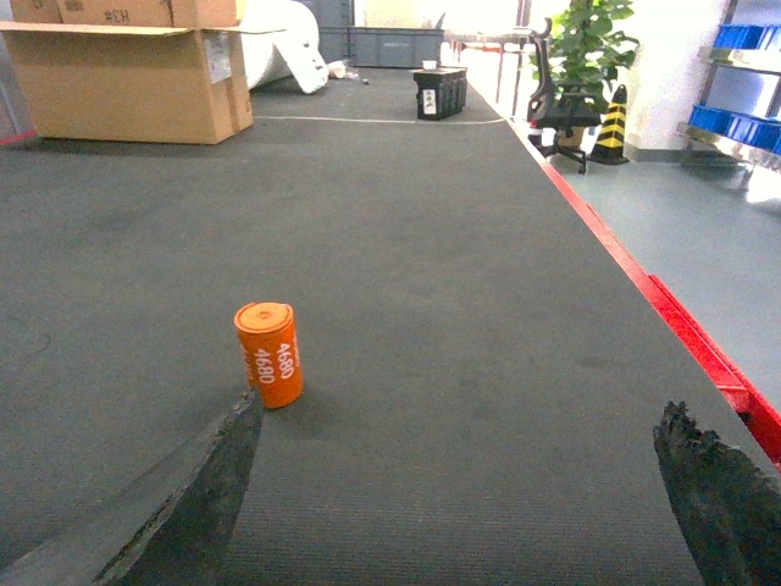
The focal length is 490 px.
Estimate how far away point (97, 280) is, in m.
0.595
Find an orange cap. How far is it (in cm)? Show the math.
Location: (271, 354)
Endpoints: (262, 301), (275, 408)
Size in pixels = √((275 − 262)² + (408 − 301)²) = 108 px
Physical size ≈ 8.8 cm
Distance = focal length × physical size / size in pixels = 490 × 8.8 / 108 = 39.9 cm
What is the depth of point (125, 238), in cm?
70.5
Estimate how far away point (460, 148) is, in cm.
119.0
